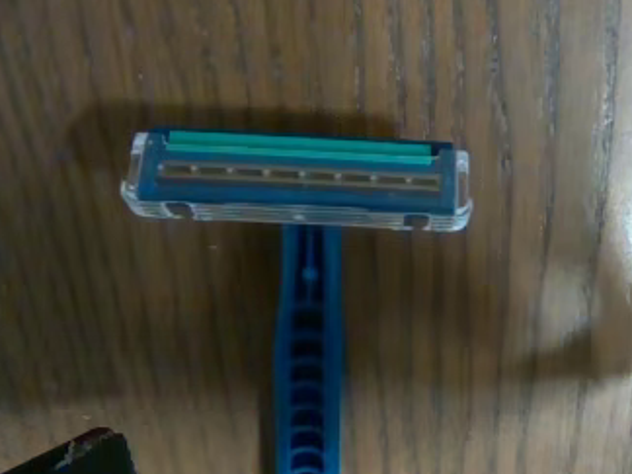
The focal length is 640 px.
Q: From where this photo was taken, how far away is the spot at pixel (x=488, y=84)?
A: Estimated at 0.092 m.
Q: Could you estimate how far the spot at pixel (x=131, y=82) is from the camera?
A: It's roughly 0.098 m from the lens.
Q: Is the spot at pixel (x=426, y=301) at less than 0.3 m from the camera? Reply YES or NO.
A: YES.
Q: How long would a straight line from the spot at pixel (x=426, y=301) to the spot at pixel (x=322, y=39) be?
A: The distance is about 0.044 m.
Q: From the camera, how far is the spot at pixel (x=410, y=303)?
A: About 0.105 m.
Q: What depth does the camera see the spot at pixel (x=574, y=313) at?
A: 0.103 m or so.
